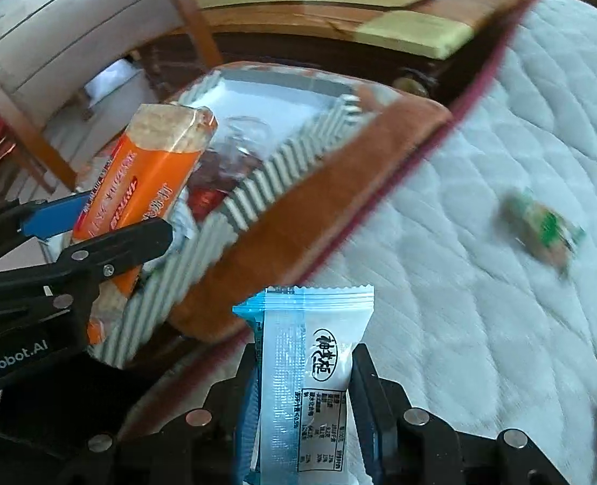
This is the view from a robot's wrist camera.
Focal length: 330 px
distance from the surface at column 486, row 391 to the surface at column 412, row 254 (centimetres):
12.3
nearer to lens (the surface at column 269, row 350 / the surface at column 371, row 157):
surface at column 269, row 350
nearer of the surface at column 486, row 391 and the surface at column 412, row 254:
surface at column 486, row 391
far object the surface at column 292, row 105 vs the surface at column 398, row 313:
surface at column 292, row 105
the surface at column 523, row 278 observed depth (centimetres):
22.0
